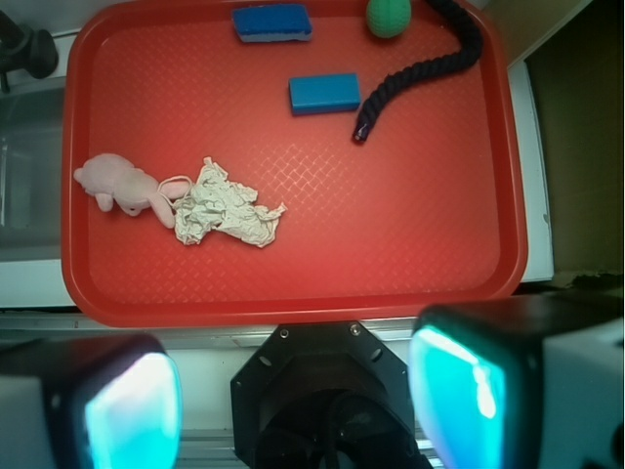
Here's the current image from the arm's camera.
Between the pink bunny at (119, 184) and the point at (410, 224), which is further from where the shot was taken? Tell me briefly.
The point at (410, 224), it's more distant.

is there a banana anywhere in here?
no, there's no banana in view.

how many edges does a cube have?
a cube has 12 edges.

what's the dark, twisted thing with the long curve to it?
it's a piece of rope.

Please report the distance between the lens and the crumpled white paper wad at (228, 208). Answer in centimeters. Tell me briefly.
Its depth is about 25.3 cm.

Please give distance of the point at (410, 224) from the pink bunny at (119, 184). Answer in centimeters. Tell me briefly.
It comes to 24.5 cm.

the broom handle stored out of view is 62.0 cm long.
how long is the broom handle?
the broom handle is 62.0 cm long.

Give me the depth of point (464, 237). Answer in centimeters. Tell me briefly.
The depth is 28.8 cm.

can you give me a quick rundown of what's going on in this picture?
a red tray holds a handful of small items, including a pink soft toy, some crumpled paper, two blue blocks, a green ball and a dark rope. parts of the gripper show along the bottom edge, with a bright cyan glow on either side.

